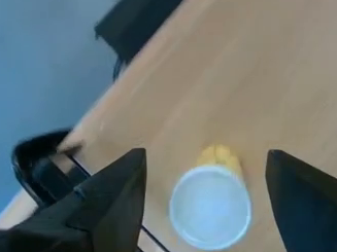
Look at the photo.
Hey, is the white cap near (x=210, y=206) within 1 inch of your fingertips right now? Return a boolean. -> True
